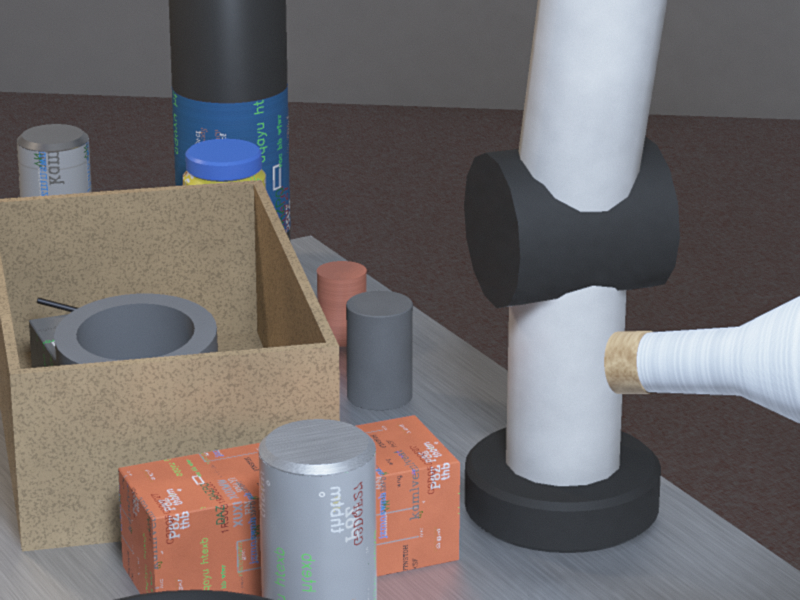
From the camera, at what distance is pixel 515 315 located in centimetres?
149.9

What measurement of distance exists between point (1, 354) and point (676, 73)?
3.133 metres

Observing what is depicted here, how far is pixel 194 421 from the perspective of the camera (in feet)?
4.942

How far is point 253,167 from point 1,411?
10.26 inches

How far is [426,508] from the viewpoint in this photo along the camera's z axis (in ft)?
4.861

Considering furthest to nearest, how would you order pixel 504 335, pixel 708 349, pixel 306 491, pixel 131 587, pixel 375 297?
pixel 504 335, pixel 375 297, pixel 131 587, pixel 306 491, pixel 708 349

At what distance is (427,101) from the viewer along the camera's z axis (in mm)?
4664

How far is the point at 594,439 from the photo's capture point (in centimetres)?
151.3

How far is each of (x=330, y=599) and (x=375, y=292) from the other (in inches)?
14.57

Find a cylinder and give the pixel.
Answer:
(379, 350)

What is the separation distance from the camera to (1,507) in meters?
1.569

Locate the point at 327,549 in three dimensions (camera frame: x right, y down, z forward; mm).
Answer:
(-40, 139, 1372)

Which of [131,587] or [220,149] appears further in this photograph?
[220,149]

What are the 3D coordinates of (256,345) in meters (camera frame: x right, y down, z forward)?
(-0.105, 0.033, 1.794)

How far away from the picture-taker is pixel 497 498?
151.5 cm

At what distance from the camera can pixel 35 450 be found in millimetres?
1491

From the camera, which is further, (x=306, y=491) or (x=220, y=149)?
(x=220, y=149)

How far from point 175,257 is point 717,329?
2.308ft
